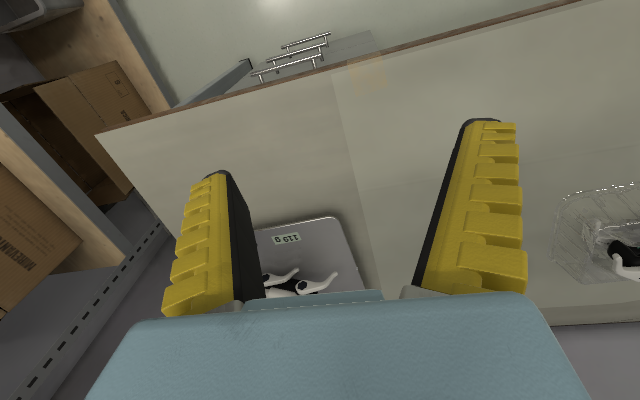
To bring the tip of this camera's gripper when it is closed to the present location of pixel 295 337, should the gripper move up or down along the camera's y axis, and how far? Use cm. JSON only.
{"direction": "down", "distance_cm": 3.7}

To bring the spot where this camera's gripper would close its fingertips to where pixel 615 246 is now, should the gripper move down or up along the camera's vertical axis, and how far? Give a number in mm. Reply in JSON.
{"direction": "down", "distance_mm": 96}

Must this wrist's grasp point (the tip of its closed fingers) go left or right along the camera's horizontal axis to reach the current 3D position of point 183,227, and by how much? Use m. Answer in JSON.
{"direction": "left", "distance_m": 0.062}

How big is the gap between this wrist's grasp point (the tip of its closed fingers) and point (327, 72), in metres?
0.32

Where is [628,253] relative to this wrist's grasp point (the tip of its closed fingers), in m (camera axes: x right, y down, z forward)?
(0.512, 0.104, 0.339)

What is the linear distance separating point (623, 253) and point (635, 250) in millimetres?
16

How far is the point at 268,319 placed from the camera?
2.08 inches

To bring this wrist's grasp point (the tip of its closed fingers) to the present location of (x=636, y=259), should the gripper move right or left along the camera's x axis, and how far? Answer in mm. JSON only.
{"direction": "right", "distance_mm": 513}

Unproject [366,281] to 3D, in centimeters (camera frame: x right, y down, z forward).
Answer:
(11.4, 20.0, 69.5)

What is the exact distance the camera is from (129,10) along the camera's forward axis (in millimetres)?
1045

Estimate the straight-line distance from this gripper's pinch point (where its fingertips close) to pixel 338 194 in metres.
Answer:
0.41

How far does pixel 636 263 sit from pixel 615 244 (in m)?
0.04

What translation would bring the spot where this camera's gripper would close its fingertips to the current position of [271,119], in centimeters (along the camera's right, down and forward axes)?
(-9.0, -11.8, 32.4)

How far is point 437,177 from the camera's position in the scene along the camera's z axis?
1.646 ft

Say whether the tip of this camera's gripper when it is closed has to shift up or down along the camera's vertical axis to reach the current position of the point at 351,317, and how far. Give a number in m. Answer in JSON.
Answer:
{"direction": "down", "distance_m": 0.034}

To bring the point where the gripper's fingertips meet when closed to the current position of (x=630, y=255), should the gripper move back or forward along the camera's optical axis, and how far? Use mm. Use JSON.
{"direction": "forward", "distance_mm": 335}

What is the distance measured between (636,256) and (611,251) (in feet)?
0.11

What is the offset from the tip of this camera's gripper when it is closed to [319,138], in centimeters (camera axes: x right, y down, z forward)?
(-1.1, -9.0, 33.7)

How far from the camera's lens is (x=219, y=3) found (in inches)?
39.68

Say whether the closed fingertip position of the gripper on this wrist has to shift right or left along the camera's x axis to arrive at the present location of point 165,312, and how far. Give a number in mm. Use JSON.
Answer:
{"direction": "left", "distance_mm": 52}
